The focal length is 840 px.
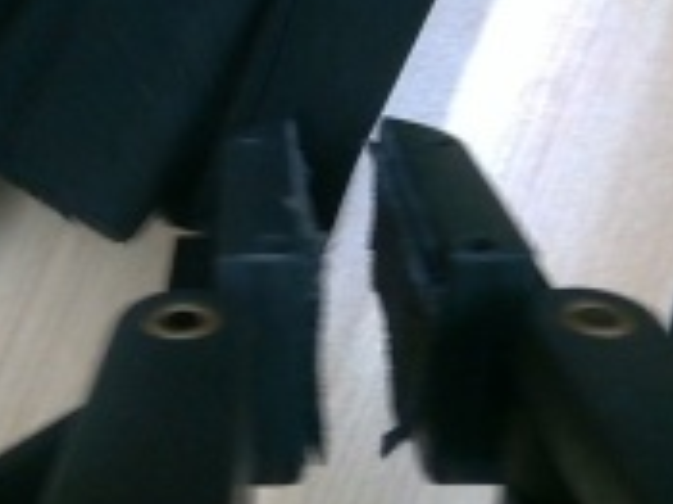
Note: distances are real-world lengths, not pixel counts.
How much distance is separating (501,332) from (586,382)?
15 mm

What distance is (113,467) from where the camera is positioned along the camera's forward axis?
0.198 feet

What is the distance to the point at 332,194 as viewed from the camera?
0.134m

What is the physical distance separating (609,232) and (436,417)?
0.087 meters

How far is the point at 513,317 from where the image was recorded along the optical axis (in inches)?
3.25

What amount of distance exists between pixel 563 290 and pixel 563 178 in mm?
80

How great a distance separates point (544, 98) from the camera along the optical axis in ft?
0.514

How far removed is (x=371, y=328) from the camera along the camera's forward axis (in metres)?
0.149

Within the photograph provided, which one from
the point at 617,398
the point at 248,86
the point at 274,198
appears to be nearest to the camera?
the point at 617,398

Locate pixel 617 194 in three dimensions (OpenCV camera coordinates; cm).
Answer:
(5.2, -1.1, 16.1)

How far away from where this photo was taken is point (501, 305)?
0.271 feet

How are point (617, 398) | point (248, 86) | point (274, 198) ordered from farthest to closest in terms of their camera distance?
point (248, 86)
point (274, 198)
point (617, 398)

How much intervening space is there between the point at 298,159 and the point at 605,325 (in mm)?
43

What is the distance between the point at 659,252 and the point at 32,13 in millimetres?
120

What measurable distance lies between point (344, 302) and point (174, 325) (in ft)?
0.227

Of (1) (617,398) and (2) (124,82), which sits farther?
(2) (124,82)

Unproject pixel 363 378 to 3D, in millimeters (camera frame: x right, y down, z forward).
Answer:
(4, 22, 149)

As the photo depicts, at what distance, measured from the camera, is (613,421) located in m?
0.065

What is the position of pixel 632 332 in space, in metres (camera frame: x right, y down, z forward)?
(0.026, 0.007, 0.076)

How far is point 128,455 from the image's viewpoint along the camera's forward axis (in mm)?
61

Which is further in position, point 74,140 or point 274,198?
point 74,140

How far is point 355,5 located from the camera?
0.427 feet
